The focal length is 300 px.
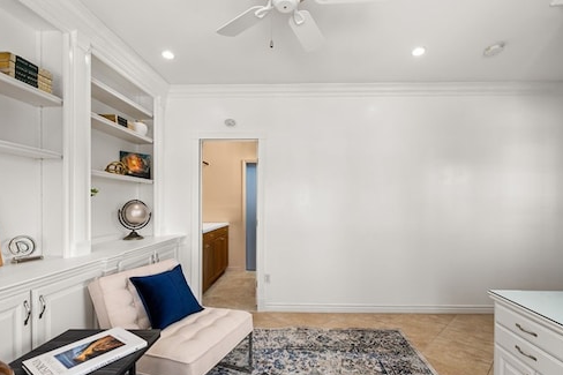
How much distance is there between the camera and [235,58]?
2.88m

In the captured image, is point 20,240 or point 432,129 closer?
point 20,240

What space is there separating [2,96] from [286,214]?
8.15 ft

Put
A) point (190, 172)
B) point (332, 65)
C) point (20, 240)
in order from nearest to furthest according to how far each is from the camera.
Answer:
point (20, 240) → point (332, 65) → point (190, 172)

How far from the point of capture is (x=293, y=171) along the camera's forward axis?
3.44m

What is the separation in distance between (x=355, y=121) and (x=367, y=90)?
1.19ft

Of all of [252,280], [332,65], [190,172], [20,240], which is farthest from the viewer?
[252,280]

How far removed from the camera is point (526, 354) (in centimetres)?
136

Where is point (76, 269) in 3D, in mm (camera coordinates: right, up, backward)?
(-1275, -518, -1856)

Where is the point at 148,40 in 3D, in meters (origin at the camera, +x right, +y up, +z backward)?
(-1.11, 1.21, -2.62)

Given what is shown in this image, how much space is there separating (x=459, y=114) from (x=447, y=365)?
2.59m

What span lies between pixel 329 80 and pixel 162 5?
179 cm

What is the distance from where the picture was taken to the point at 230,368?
6.93 feet

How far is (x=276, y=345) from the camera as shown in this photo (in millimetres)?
2484

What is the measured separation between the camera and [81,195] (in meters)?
2.17

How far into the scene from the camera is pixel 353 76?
3222 mm

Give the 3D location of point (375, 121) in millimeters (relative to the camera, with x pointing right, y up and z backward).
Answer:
(1081, 738, -3408)

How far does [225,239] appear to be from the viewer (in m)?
5.13

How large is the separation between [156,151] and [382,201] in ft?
8.56

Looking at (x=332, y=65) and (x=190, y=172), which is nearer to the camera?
(x=332, y=65)

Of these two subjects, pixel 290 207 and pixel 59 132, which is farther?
pixel 290 207

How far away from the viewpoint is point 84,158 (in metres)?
2.22

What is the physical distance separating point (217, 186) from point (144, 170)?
91.6 inches
